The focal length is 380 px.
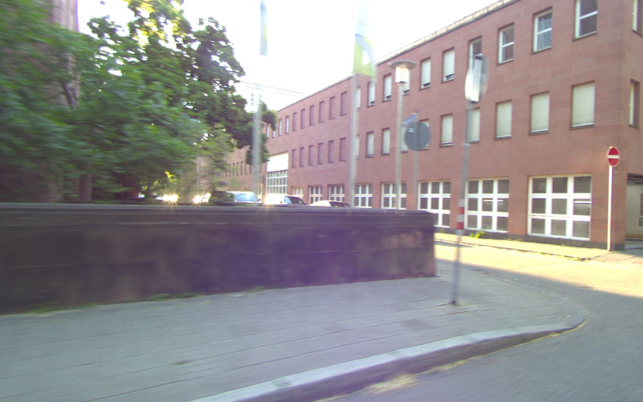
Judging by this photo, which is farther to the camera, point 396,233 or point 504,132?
point 504,132

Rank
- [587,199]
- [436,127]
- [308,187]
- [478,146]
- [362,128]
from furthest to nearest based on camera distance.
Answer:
1. [308,187]
2. [362,128]
3. [436,127]
4. [478,146]
5. [587,199]

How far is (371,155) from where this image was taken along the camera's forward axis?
23.0 m

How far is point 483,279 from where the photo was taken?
7.29 meters

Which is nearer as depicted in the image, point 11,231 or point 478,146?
point 11,231

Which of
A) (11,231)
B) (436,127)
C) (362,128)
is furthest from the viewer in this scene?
(362,128)

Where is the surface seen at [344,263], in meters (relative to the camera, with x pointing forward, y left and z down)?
(6.23, -0.39, 0.99)

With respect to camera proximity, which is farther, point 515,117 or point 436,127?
point 436,127

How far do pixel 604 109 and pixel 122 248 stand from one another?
14.1 m

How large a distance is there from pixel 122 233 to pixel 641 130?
16.3 metres

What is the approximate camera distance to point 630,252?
37.2 feet

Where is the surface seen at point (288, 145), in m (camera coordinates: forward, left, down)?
(33.00, 2.83, -4.58)

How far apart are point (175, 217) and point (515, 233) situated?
13.9 metres

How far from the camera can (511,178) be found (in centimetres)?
1517

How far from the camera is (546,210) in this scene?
14.2m

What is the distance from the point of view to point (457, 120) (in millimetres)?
17614

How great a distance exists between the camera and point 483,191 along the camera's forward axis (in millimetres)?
16496

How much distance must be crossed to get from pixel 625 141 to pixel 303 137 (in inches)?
854

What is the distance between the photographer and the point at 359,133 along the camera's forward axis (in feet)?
79.0

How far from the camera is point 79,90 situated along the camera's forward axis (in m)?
8.17

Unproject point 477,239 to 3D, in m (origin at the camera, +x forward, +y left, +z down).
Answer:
(14.74, -6.11, 1.44)

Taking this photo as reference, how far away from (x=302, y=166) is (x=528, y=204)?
61.6 ft

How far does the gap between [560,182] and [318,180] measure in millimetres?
17280
